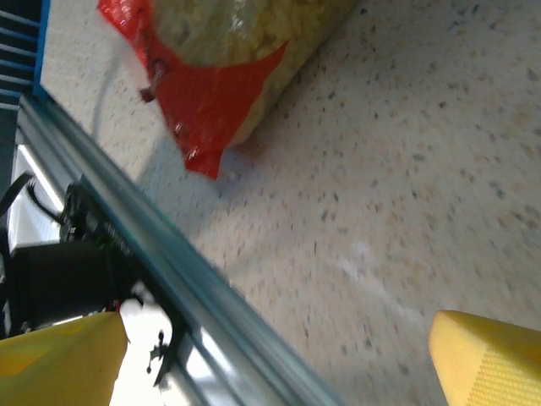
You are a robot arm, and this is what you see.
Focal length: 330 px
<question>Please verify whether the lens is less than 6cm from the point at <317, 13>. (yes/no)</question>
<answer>no</answer>
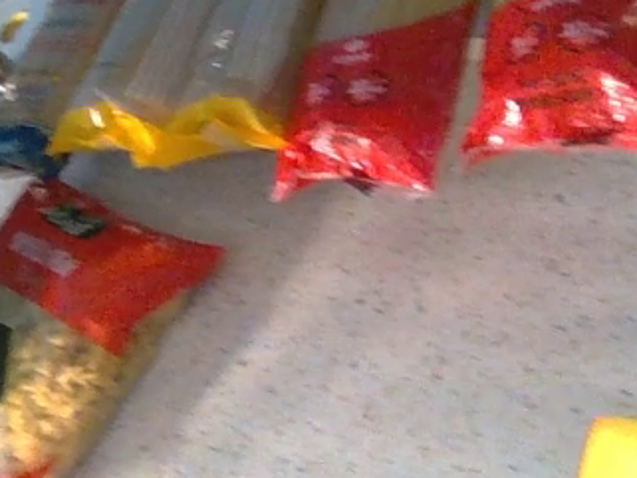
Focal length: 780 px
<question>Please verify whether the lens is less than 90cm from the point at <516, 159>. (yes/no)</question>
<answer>yes</answer>
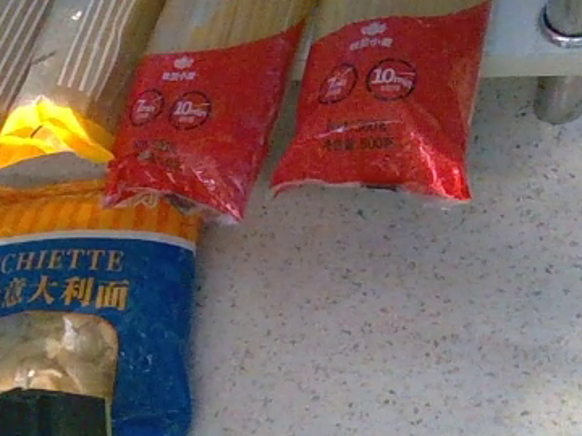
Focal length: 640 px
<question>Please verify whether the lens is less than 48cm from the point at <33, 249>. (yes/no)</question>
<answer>yes</answer>
